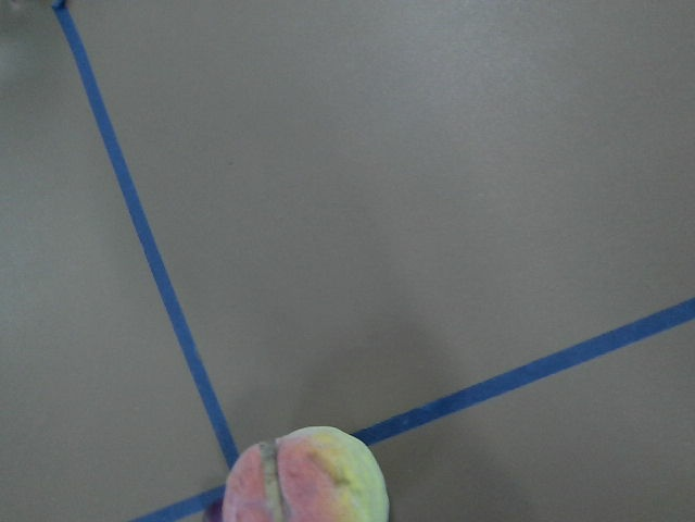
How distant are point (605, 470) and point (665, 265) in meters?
0.112

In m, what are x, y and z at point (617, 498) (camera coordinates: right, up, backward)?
(0.141, -0.125, -0.261)

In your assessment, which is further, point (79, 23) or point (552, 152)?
point (79, 23)

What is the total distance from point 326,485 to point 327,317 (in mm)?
99

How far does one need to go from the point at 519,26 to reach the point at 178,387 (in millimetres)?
302

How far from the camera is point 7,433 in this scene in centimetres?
35.0

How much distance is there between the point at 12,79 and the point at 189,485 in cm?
31.8

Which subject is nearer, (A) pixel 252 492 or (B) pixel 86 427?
(A) pixel 252 492

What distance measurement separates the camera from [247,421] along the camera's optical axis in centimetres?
31.0

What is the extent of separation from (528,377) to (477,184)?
0.112m

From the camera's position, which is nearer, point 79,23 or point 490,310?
point 490,310

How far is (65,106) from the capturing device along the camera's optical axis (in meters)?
0.358

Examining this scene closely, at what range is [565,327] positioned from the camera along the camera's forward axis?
0.272 meters

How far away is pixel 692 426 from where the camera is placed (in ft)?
0.837

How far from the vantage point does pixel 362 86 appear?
30.8 cm

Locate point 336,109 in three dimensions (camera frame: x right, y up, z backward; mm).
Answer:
(-7, 93, -311)

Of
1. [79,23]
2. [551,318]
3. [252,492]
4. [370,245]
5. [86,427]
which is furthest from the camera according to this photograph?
[79,23]

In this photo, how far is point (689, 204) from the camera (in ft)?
0.859

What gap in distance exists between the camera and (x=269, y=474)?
0.239 metres

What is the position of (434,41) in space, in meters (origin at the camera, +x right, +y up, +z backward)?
(0.052, 0.130, -0.299)

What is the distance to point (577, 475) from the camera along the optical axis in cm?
26.6

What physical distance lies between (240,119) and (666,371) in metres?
0.286

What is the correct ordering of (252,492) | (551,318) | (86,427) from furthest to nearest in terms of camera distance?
1. (86,427)
2. (551,318)
3. (252,492)
